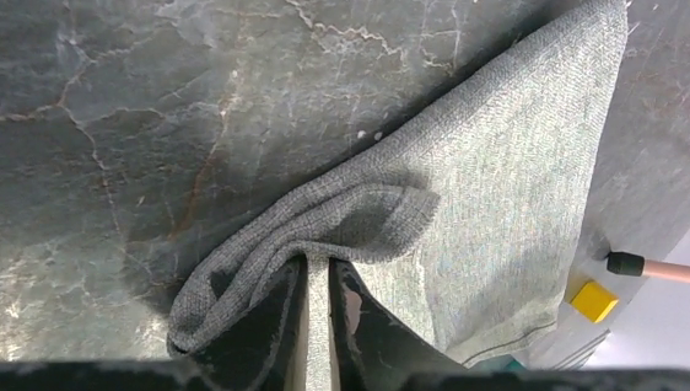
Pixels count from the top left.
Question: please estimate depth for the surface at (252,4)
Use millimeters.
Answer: ~100 mm

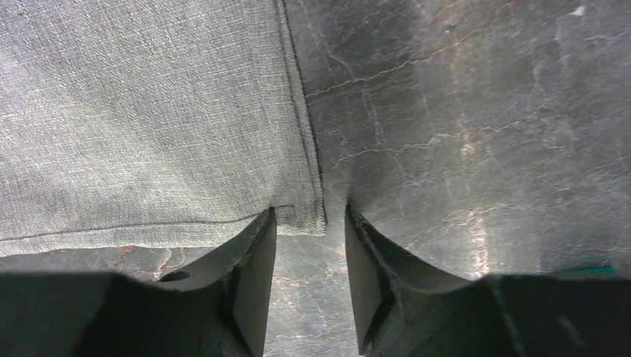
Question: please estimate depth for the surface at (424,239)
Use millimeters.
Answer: ~153 mm

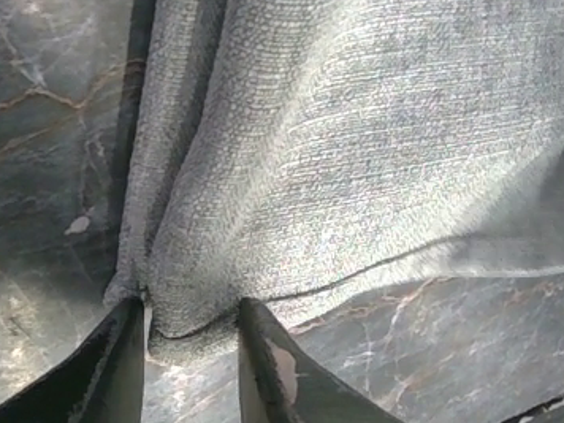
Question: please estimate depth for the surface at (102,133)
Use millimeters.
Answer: ~123 mm

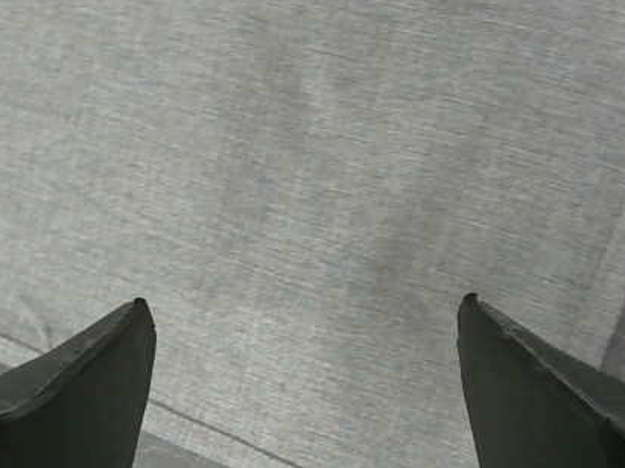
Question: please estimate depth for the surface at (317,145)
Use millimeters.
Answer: ~215 mm

